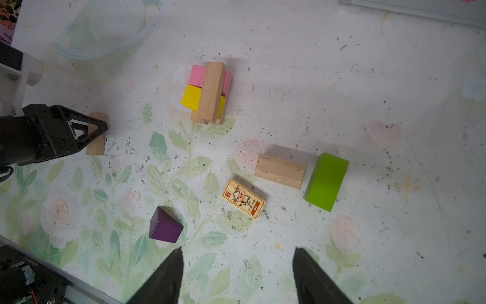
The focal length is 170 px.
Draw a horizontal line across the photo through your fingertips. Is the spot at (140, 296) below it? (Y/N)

Y

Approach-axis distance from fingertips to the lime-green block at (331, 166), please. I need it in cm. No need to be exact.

11

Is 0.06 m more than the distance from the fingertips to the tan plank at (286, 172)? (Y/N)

N

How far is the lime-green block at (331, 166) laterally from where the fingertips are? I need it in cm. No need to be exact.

11 right

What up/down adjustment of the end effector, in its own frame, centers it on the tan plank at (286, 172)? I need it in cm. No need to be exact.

2 down

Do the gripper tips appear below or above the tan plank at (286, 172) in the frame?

below

